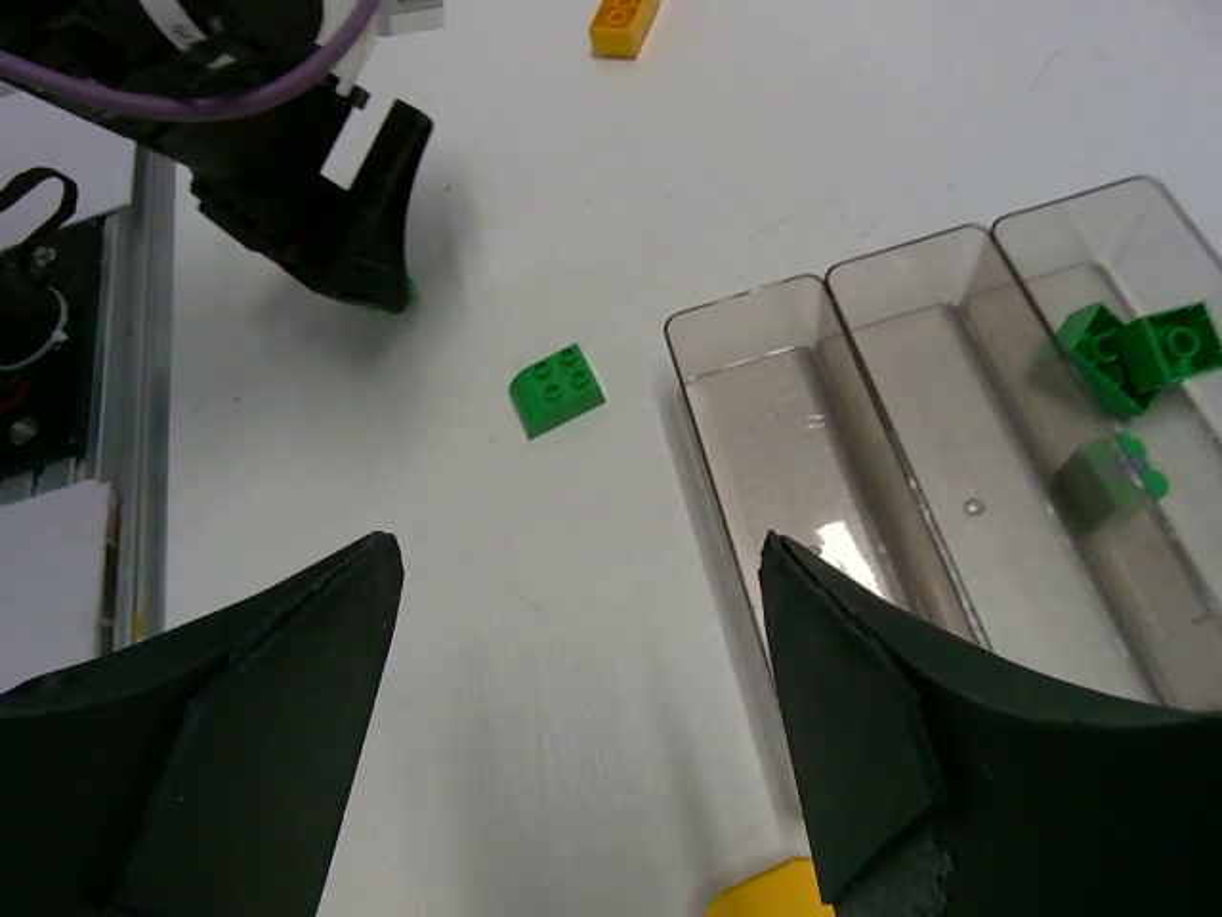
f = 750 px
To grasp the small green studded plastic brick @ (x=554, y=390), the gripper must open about 5 centimeters.
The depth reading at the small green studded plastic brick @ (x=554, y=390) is 40 centimeters.
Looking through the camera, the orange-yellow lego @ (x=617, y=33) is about 51 centimeters away.
